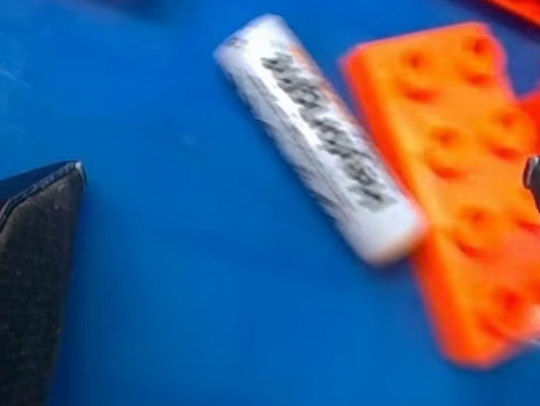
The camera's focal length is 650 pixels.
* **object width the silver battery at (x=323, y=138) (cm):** 1.4
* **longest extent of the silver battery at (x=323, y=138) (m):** 0.048
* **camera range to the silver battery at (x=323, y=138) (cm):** 10.9
